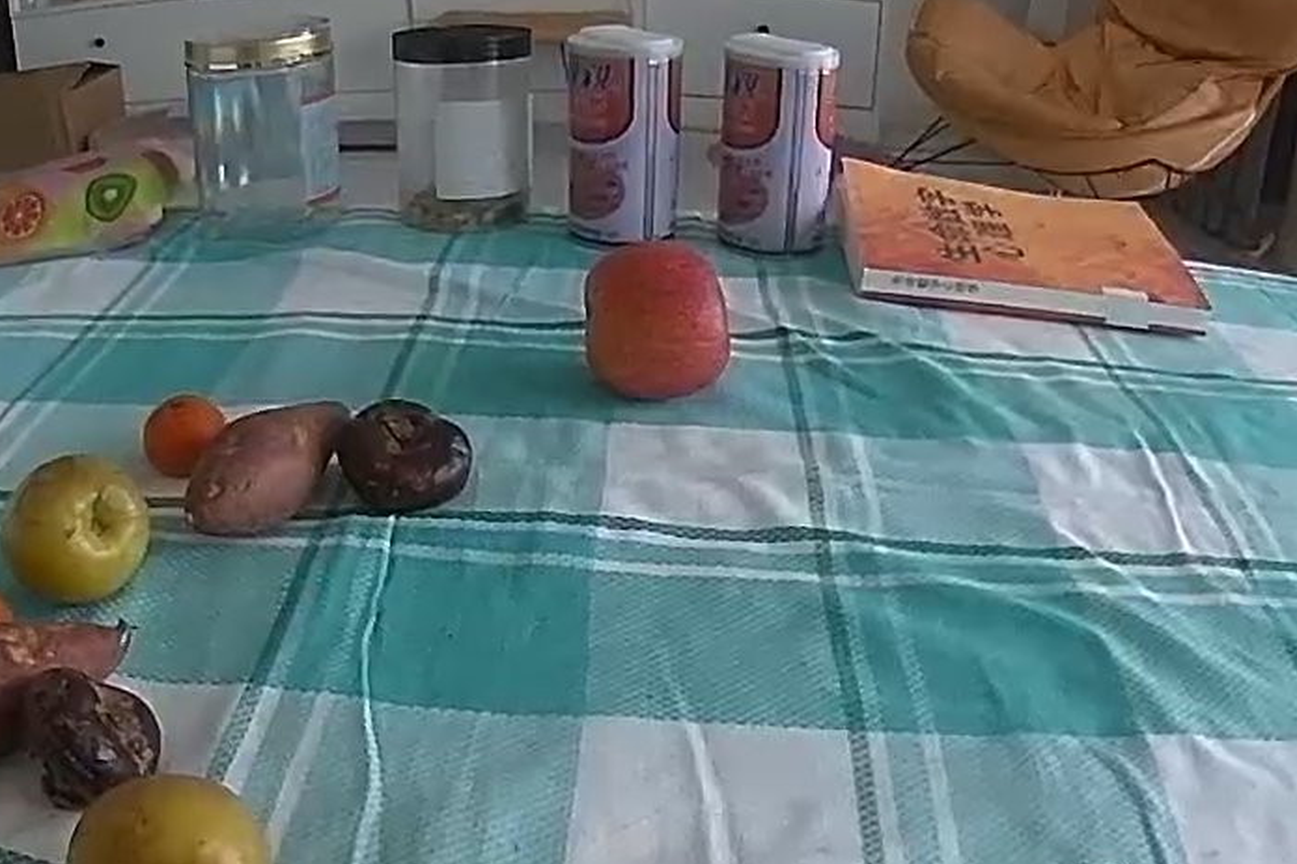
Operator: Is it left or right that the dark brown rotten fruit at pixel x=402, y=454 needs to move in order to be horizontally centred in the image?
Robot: right
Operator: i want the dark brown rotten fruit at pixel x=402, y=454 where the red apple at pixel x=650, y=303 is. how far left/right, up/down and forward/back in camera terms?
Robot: 9.3 cm right, 6.4 cm up, 4.3 cm forward
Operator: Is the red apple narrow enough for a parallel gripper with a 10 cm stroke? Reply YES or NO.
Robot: YES
